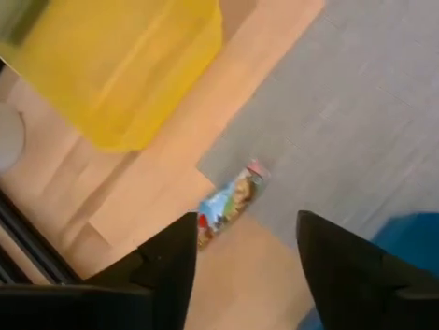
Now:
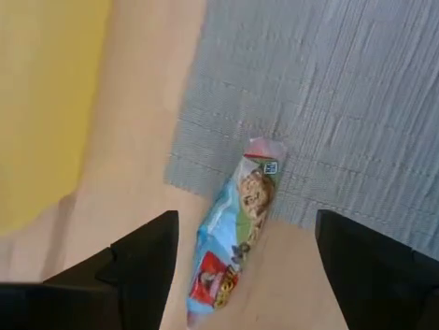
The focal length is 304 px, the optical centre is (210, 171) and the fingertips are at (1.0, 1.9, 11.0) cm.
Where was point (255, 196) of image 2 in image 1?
[242, 191]
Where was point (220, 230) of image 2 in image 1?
[215, 204]
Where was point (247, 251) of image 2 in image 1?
[225, 222]
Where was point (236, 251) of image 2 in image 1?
[219, 220]
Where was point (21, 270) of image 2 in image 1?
[84, 183]
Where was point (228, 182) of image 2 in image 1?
[231, 181]
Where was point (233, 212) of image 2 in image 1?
[226, 196]
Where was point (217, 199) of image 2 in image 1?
[221, 188]
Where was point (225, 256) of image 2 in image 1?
[211, 220]
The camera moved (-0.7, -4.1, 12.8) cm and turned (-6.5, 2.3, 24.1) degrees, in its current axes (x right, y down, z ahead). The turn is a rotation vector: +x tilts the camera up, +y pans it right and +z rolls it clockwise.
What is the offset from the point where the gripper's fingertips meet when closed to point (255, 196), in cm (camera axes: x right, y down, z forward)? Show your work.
Same point in image 1: (242, 191)
Lens distortion: small
With the camera's turn undone = (242, 191) rotated by (6.5, -2.3, -24.1) degrees = (228, 145)
Shift in y = 145 - 196 = -51 px
Pixels from centre = 145 - 171 = -26 px
Depth = (focal length · move down - pixels from centre · move ahead) / shift = (304 · (-4.1) - (-26) · 12.8) / (-51) = (-1246.4 - (-332.8)) / (-51) = -913.6 / (-51) = 17.9 cm
Right of the camera = (x - centre x) · depth / focal length = (255 - 210) · 17.9 / 304 = 2.6 cm
Down from the camera = (y - centre y) · depth / focal length = (196 - 171) · 17.9 / 304 = 1.5 cm
From the fingertips = (right, down, depth) - fingertips = (2.6, 1.5, 17.9) - (1.0, 1.9, 11.0) = (1.6, -0.4, 6.9) cm
Between the fingers? no
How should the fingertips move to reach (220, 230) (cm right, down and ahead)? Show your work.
Same point in image 1: (215, 204)
Lens distortion: small
With the camera's turn undone = (215, 204) rotated by (6.5, -2.3, -24.1) degrees = (209, 168)
Shift in y = 168 - 230 = -62 px
Pixels from centre = 168 - 171 = -3 px
Depth = (focal length · move down - pixels from centre · move ahead) / shift = (304 · (-4.1) - (-3) · 12.8) / (-62) = (-1246.4 - (-38.4)) / (-62) = -1208 / (-62) = 19.5 cm
Right of the camera = (x - centre x) · depth / focal length = (220 - 210) · 19.5 / 304 = 0.6 cm
Down from the camera = (y - centre y) · depth / focal length = (230 - 171) · 19.5 / 304 = 3.8 cm
From the fingertips = (right, down, depth) - fingertips = (0.6, 3.8, 19.5) - (1.0, 1.9, 11.0) = (-0.4, 1.9, 8.5) cm
Between the fingers? no
